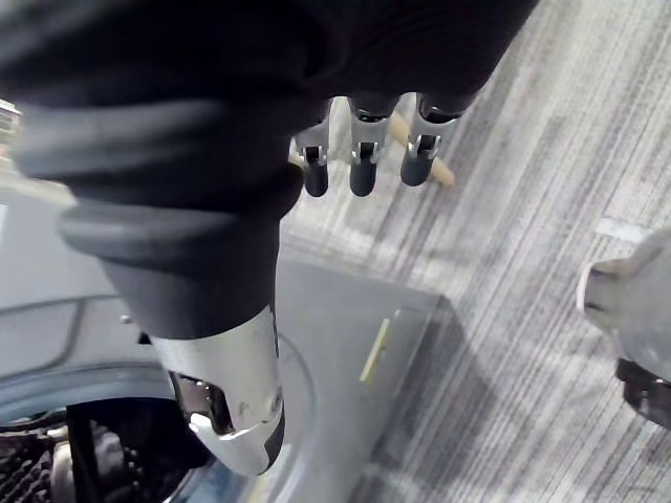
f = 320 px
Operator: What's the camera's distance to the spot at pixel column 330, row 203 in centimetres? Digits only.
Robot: 75
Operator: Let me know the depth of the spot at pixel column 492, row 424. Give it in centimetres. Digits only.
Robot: 45
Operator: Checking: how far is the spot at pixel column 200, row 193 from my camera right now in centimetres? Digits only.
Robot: 5
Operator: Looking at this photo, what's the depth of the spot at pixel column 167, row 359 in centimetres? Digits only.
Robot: 7
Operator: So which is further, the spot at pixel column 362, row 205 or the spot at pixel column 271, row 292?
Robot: spot at pixel column 362, row 205
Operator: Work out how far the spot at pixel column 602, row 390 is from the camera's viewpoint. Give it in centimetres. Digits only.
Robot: 38
